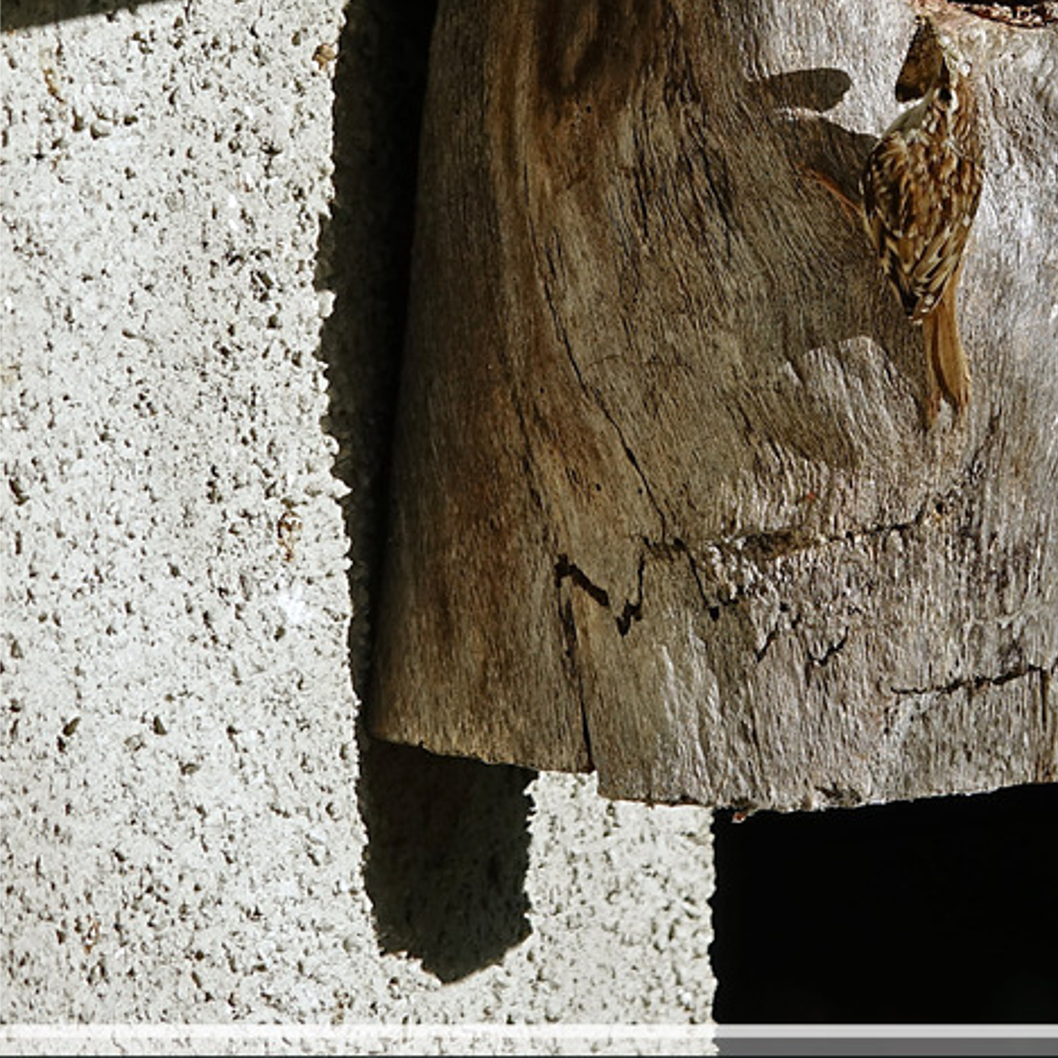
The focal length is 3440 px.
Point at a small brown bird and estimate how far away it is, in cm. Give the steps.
Position in the image: (930, 209)
Endpoints: (925, 23), (930, 426)
Apparent span = √((930 − 925)² + (426 − 23)²) = 403 px
Actual span ≈ 11.6 cm
Depth = focal length × actual span / apparent span = 3440 × 11.6 / 403 = 99.0 cm
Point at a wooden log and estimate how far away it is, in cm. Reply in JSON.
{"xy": [758, 324], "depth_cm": 101.8}
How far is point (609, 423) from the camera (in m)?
1.041
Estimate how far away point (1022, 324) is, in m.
1.036
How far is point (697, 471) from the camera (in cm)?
103.4
